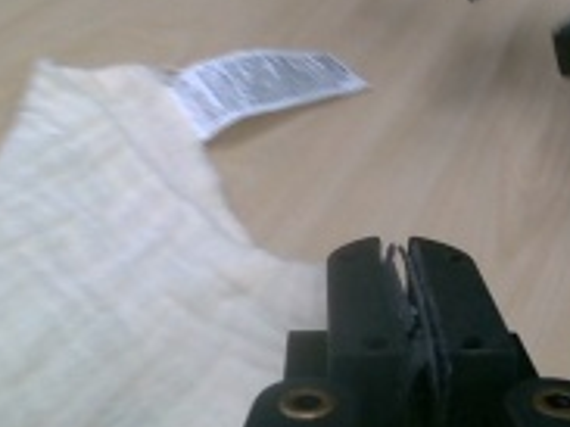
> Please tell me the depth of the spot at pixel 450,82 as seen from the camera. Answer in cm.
approx. 32.4 cm
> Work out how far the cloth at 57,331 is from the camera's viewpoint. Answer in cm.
approx. 19.5 cm
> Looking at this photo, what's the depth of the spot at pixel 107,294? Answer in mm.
approx. 206 mm
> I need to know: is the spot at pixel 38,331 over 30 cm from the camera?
no
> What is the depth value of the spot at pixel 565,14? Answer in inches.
approx. 15.9 in
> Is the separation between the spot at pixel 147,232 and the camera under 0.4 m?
yes
